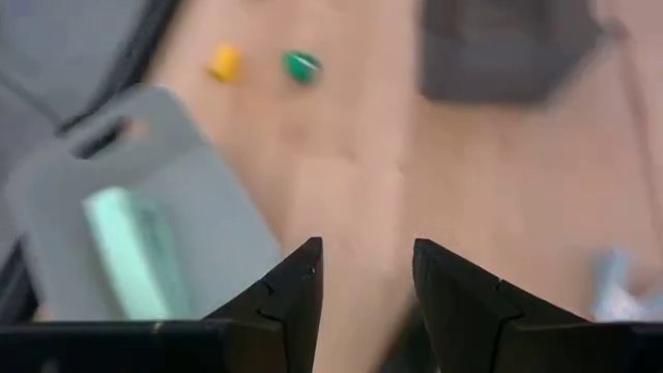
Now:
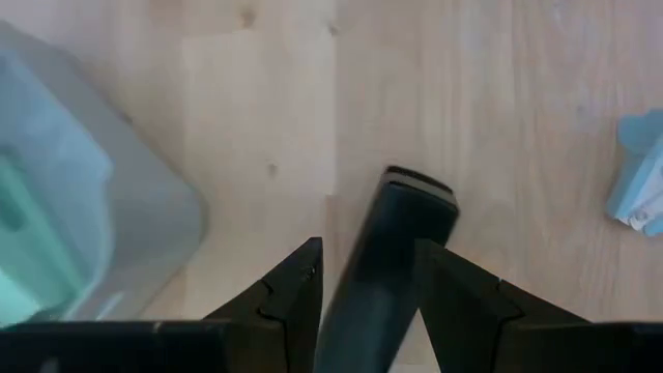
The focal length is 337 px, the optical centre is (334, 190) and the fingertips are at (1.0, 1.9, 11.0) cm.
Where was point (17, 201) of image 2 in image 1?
[159, 238]
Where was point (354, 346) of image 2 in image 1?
out of view
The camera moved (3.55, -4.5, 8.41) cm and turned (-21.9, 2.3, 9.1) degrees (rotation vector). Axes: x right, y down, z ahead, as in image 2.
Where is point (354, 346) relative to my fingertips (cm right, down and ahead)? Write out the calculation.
In image 1: out of view, so can't triangulate
Estimated depth ≈ 14.8 cm
Right of the camera = (x - centre x) * depth / focal length = (354 - 334) * 14.8 / 337 = 0.9 cm
Down from the camera = (y - centre y) * depth / focal length = (346 - 190) * 14.8 / 337 = 6.9 cm
Offset = (right, down, depth) - fingertips = (0.9, 6.9, 14.8) - (1.0, 1.9, 11.0) = (-0.1, 5.0, 3.8) cm
Between the fingers? no
